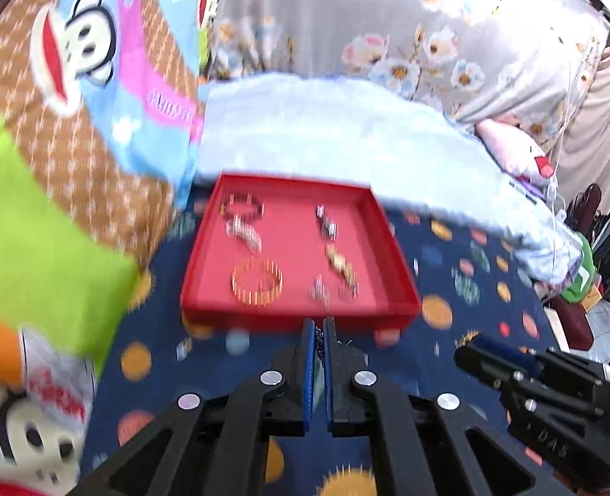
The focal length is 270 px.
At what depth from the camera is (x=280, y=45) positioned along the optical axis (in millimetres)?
871

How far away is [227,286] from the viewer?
0.301m

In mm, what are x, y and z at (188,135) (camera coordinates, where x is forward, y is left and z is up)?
(410, 207, 198)

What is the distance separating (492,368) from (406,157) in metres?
0.586

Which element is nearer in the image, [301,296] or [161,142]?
[301,296]

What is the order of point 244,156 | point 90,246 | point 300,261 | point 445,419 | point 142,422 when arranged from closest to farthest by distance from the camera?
1. point 445,419
2. point 142,422
3. point 90,246
4. point 300,261
5. point 244,156

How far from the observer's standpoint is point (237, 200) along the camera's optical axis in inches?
16.45

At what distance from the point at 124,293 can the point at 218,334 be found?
121 millimetres

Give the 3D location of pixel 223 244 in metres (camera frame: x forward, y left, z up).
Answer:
(0.348, 0.109, 0.005)

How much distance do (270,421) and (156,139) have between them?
0.443 m

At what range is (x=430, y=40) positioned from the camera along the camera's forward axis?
766 millimetres

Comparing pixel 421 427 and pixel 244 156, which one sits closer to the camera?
pixel 421 427

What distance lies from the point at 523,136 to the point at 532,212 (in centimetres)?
52.7

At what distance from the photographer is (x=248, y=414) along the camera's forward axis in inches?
2.37

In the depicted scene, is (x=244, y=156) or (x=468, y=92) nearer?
(x=244, y=156)

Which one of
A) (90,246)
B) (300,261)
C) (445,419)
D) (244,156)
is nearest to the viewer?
(445,419)

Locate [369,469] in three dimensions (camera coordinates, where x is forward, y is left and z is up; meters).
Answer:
(0.177, -0.056, -0.202)

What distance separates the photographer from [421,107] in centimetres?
101.2

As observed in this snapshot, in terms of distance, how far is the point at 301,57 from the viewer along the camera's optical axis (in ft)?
3.007

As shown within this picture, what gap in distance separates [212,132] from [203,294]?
362mm

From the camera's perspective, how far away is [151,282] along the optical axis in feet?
0.943

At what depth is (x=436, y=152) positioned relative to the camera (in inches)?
28.24

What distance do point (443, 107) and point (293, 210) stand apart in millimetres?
1080
